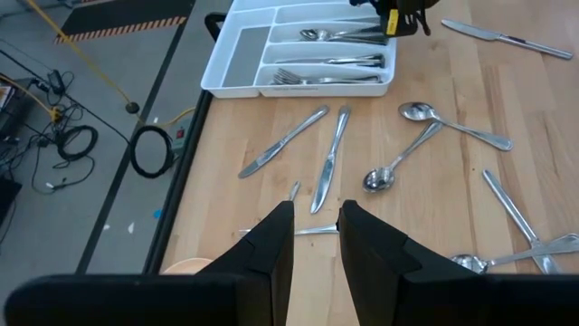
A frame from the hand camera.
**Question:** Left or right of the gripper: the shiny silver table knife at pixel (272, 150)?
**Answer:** Left.

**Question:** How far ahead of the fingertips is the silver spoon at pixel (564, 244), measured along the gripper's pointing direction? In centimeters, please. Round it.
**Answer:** 22 cm along the approach axis.

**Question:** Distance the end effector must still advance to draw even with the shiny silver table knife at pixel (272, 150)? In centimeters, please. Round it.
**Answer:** 43 cm or so.

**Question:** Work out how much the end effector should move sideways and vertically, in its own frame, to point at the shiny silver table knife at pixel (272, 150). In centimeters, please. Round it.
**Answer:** You'd move 5 cm left and 10 cm down.

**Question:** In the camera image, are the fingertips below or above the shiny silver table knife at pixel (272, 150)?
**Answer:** In the camera image, the fingertips are below the shiny silver table knife at pixel (272, 150).

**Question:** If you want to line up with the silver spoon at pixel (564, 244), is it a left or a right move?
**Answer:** The answer is right.

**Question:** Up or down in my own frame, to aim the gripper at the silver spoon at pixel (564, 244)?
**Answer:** It's down in the gripper's frame.

